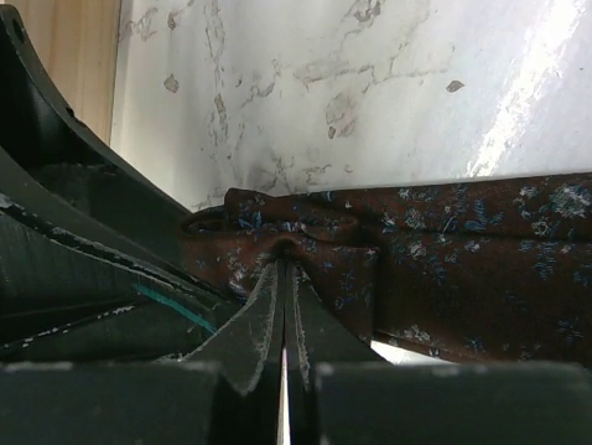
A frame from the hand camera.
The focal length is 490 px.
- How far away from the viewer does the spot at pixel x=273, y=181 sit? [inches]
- Approximately 6.9 inches
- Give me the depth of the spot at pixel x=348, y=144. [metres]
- Approximately 0.147 metres
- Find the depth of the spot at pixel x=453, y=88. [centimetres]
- Approximately 12.1 centimetres
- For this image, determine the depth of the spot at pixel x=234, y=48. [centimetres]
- Approximately 17.3 centimetres
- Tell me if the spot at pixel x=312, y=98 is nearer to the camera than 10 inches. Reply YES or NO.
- YES
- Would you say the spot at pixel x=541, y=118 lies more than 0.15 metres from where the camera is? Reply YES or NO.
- NO
